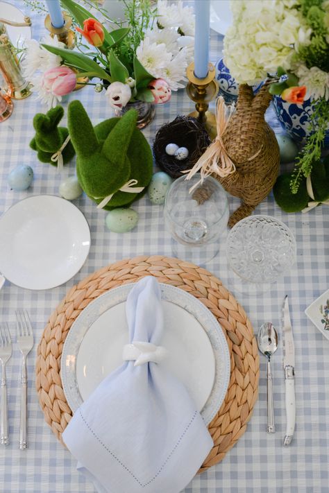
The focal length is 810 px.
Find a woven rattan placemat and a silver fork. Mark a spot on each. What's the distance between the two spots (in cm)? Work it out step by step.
Woven rattan placemat: at (187, 282), depth: about 132.4 cm
Silver fork: at (24, 351), depth: about 132.7 cm
Offset across the image: about 29.2 cm
Depth offset = 132.7 - 132.4 = 0.3 cm
Total distance = sqrt(offset across the image^2 + depth offset^2) = sqrt(29.2^2 + 0.3^2) = 29.2 cm
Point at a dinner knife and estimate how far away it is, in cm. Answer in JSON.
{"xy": [289, 374], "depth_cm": 129.2}
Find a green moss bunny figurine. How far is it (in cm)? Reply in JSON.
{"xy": [110, 157], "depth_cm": 121.7}
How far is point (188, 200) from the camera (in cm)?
132.8
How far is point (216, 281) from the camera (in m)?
1.333
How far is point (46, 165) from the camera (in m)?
1.424
